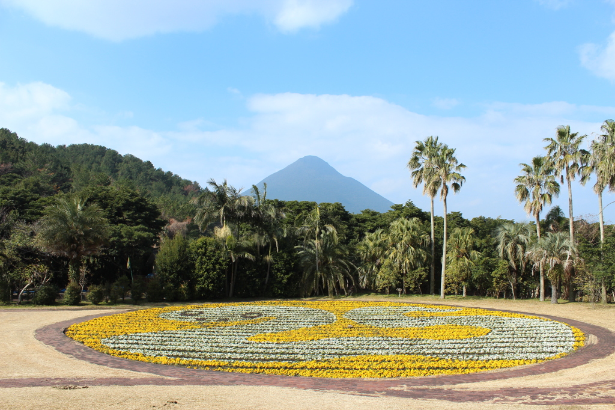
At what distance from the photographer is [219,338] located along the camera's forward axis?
549 inches

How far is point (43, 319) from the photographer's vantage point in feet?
57.8

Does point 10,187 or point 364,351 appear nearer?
point 364,351

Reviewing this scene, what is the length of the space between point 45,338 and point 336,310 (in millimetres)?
13464

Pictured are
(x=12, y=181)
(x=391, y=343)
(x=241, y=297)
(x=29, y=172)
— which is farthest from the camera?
(x=29, y=172)

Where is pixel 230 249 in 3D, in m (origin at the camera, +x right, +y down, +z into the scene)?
(-5.28, 3.06, 28.95)

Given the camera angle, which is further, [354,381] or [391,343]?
[391,343]

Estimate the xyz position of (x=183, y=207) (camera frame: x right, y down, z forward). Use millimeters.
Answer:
(-18556, 404, 63312)

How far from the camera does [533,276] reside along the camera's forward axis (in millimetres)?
30547

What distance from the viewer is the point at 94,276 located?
32969mm

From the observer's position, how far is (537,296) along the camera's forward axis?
3275cm

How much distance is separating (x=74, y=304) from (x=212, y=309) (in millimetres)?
8227

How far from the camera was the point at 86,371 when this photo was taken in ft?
31.8

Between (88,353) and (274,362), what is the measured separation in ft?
17.4

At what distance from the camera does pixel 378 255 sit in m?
33.0

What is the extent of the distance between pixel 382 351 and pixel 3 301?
68.8 feet

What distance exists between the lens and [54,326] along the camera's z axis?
16.0 metres

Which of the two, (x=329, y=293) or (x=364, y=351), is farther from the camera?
(x=329, y=293)

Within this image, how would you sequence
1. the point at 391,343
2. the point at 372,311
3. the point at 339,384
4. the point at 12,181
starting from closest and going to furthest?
the point at 339,384 → the point at 391,343 → the point at 372,311 → the point at 12,181

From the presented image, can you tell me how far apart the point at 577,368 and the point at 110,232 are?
25.8 m

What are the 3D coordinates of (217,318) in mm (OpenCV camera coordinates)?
(-4052, 5075, 18969)

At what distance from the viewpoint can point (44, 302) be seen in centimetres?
2305

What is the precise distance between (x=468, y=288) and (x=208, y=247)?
20.5 meters
